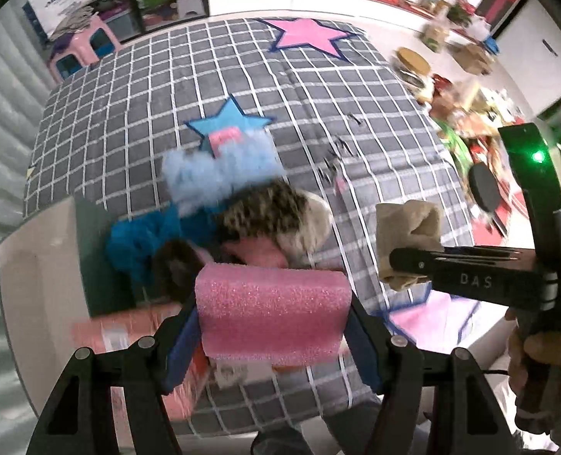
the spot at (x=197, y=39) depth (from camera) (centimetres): 45.7
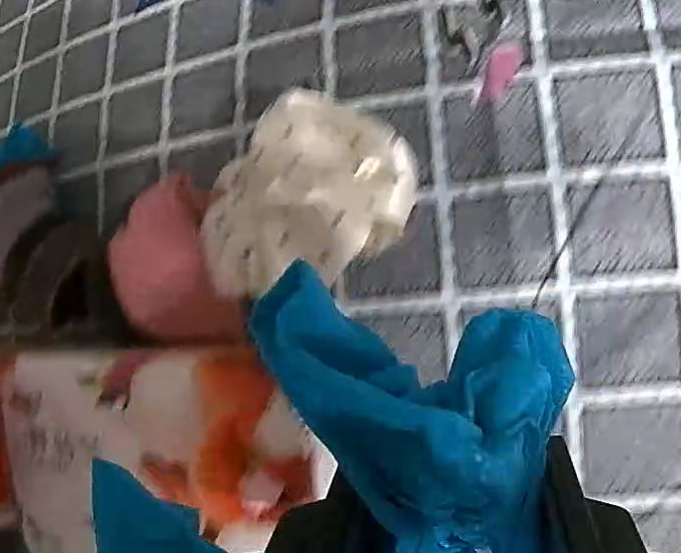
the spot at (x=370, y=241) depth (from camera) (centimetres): 20.2
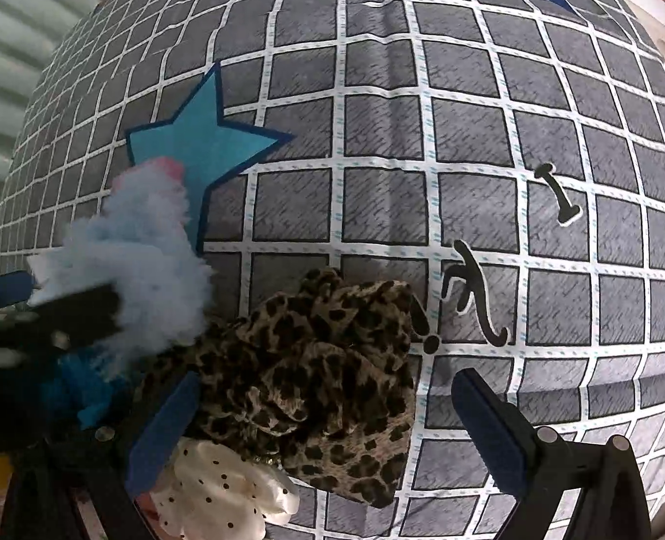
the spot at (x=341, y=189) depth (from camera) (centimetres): 12.3
